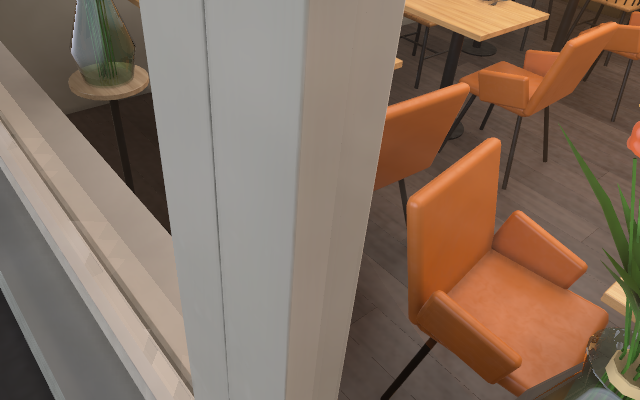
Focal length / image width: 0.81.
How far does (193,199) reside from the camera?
37.0 cm

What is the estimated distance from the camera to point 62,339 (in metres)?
1.04

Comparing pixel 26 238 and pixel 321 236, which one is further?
pixel 26 238

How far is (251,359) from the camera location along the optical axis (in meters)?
0.40

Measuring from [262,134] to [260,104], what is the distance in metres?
0.02

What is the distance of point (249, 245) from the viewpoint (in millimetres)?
325

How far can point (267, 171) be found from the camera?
27.3cm

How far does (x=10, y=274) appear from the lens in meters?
1.17

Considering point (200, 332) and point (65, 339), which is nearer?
point (200, 332)

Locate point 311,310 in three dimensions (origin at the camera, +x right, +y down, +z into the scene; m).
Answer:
(-0.005, 0.070, 0.333)

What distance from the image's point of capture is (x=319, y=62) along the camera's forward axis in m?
0.22

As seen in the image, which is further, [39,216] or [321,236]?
[39,216]

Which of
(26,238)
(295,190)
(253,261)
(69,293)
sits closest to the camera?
(295,190)

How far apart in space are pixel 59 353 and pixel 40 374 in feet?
2.99

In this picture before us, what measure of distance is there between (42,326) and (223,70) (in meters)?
1.00

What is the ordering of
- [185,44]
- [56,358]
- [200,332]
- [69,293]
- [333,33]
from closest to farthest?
[333,33], [185,44], [200,332], [56,358], [69,293]

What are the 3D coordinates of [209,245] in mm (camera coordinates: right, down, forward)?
(-80, 33, 379)

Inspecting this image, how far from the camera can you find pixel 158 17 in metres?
0.31

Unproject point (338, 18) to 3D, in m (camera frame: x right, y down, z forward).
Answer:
(0.008, -0.075, 0.217)

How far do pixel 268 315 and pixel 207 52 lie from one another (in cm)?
16.8

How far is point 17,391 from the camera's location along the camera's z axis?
5.621ft

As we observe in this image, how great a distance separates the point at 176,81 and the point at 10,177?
118.7cm

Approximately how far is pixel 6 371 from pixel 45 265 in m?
0.83
